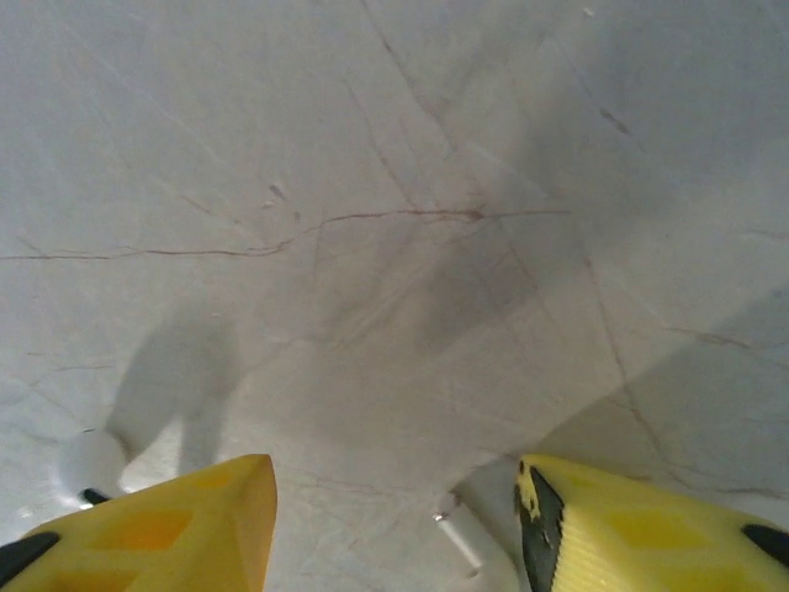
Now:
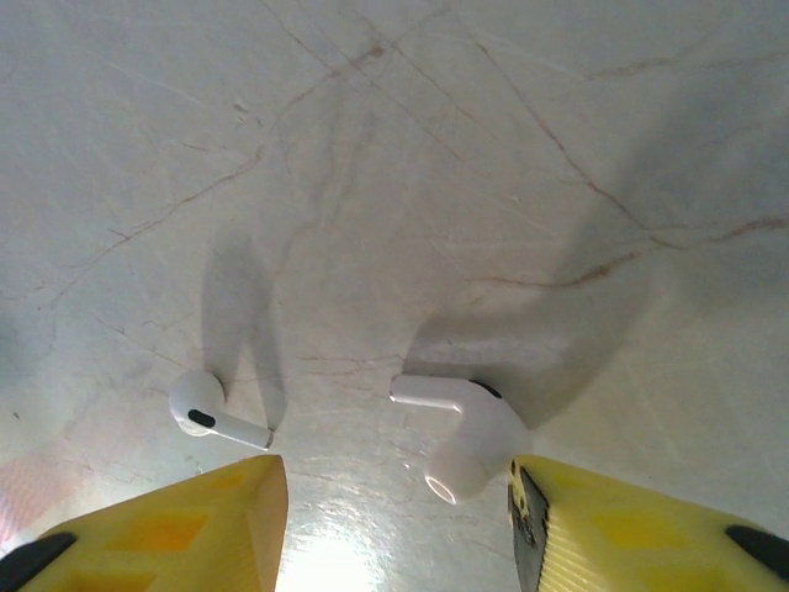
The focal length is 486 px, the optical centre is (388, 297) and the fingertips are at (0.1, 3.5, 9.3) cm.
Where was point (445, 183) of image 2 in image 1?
[495, 359]
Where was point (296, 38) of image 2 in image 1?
[383, 158]
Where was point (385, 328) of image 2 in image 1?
[366, 460]
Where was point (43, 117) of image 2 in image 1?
out of view
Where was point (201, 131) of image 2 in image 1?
[211, 191]
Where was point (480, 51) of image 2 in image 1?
[583, 263]
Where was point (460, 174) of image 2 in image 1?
[514, 357]
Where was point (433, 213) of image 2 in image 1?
[469, 380]
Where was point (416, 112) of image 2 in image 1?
[492, 286]
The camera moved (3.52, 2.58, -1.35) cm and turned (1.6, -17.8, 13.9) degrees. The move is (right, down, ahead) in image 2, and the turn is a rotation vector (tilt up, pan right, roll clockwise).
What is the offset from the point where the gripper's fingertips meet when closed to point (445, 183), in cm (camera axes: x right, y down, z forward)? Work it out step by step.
Same point in image 1: (495, 359)
Lens distortion: small
With the camera's turn undone = (495, 359) rotated by (-1.6, 17.8, -13.9) degrees = (686, 331)
Parallax in x = 686 - 445 = 241 px
Pixels from centre = 686 - 388 = 298 px
Depth = (focal length * move right - pixels from centre * move ahead) / parallax = (486 * 3.52 - 298 * (-1.35)) / 241 = (1710.72 - (-402.3)) / 241 = 2113.02 / 241 = 8.8 cm
Right of the camera = (x - centre x) * depth / focal length = (445 - 388) * 8.8 / 486 = 1.0 cm
Down from the camera = (y - centre y) * depth / focal length = (183 - 297) * 8.8 / 486 = -2.1 cm
Offset = (right, down, depth) - fingertips = (1.0, -2.1, 8.8) - (0.1, 3.5, 9.3) = (0.9, -5.6, -0.5) cm
Between the fingers? no
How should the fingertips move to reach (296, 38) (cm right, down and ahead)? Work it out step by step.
Same point in image 1: (383, 158)
Lens distortion: small
With the camera's turn undone = (383, 158) rotated by (-1.6, 17.8, -13.9) degrees = (503, 155)
Parallax in x = 503 - 296 = 207 px
Pixels from centre = 503 - 388 = 115 px
Depth = (focal length * move right - pixels from centre * move ahead) / parallax = (486 * 3.52 - 115 * (-1.35)) / 207 = (1710.72 - (-155.25)) / 207 = 1865.97 / 207 = 9.0 cm
Right of the camera = (x - centre x) * depth / focal length = (296 - 388) * 9.0 / 486 = -1.7 cm
Down from the camera = (y - centre y) * depth / focal length = (38 - 297) * 9.0 / 486 = -4.8 cm
Offset = (right, down, depth) - fingertips = (-1.7, -4.8, 9.0) - (0.1, 3.5, 9.3) = (-1.8, -8.3, -0.3) cm
Between the fingers? no
